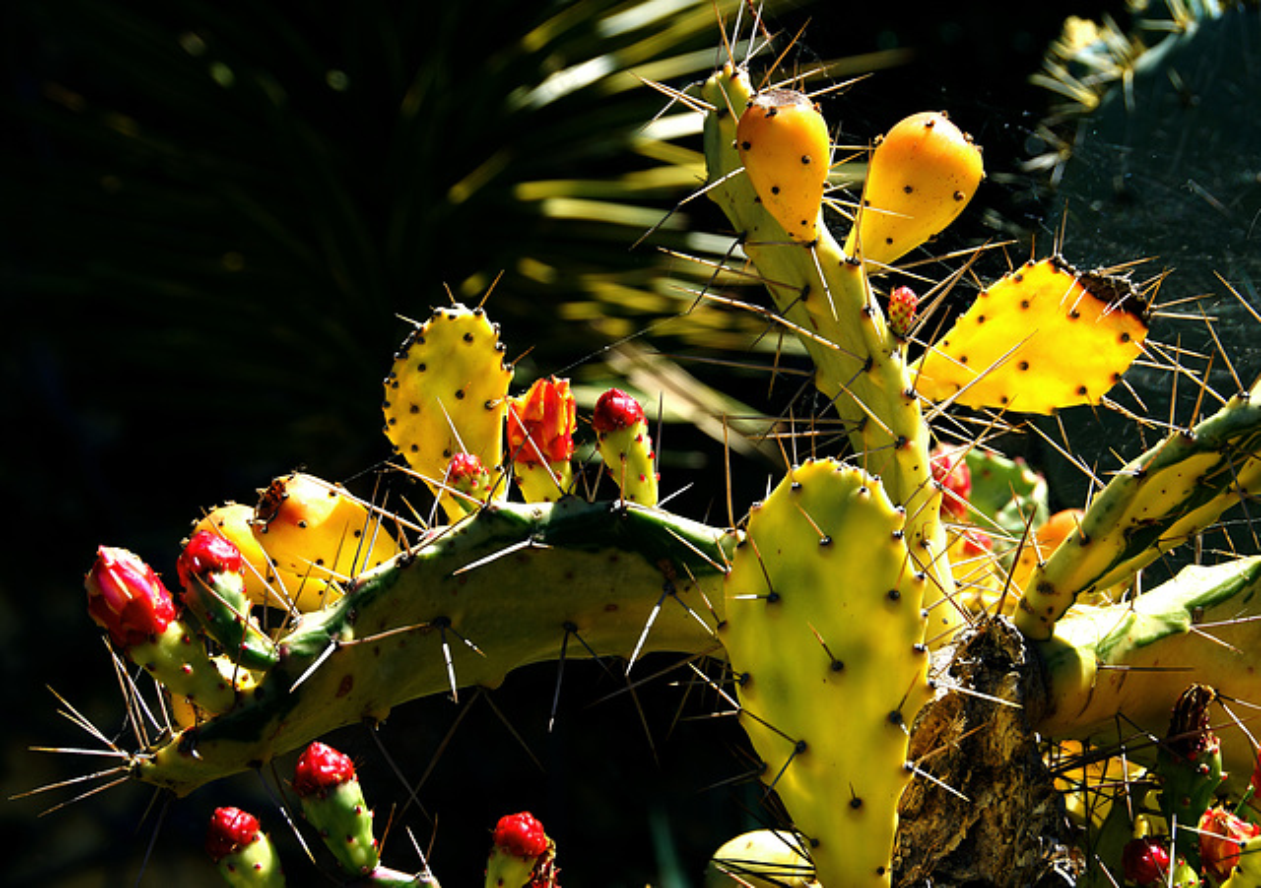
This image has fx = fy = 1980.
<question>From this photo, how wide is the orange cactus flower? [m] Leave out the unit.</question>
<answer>0.024</answer>
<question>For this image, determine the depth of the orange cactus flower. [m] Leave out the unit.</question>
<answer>0.726</answer>
